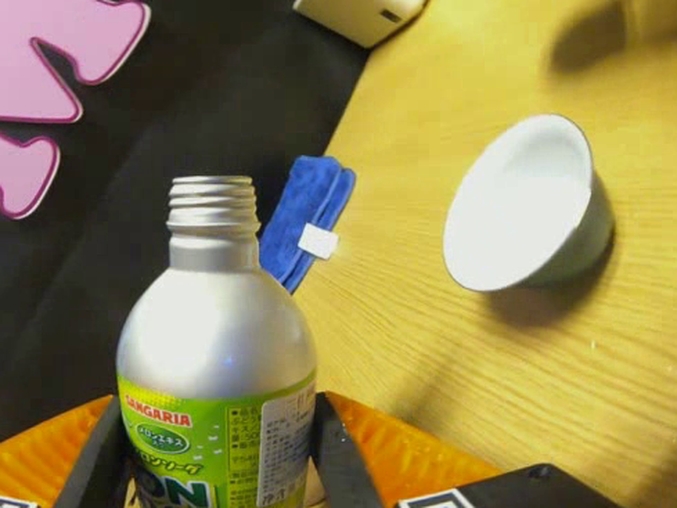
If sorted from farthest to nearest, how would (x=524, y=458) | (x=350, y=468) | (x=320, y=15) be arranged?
1. (x=320, y=15)
2. (x=524, y=458)
3. (x=350, y=468)

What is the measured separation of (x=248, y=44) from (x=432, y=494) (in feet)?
2.268

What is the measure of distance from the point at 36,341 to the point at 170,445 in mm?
534

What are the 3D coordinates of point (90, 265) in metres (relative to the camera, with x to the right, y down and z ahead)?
(-0.326, 0.025, 0.524)

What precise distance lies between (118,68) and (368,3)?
1.331ft

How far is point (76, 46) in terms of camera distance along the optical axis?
467 mm

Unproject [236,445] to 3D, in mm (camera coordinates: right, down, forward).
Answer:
(-23, 58, 105)

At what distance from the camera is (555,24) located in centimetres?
26.9

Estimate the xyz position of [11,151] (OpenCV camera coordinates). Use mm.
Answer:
(-417, -143, 443)

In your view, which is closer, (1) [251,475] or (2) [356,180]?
(1) [251,475]

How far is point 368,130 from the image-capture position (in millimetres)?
581

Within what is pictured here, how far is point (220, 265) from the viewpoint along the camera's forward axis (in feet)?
0.370

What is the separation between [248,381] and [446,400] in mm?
158

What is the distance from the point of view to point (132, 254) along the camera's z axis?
55.2 centimetres

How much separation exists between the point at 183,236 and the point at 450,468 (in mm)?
99

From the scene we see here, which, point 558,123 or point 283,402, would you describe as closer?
point 283,402

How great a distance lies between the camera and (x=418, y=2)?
580 mm

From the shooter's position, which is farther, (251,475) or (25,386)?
(25,386)

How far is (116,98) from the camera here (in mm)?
518

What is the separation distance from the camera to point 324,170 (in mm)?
602

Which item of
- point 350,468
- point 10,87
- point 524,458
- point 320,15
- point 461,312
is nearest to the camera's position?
point 350,468

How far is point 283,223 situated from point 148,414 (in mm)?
535

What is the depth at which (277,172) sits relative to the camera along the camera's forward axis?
2.147 ft
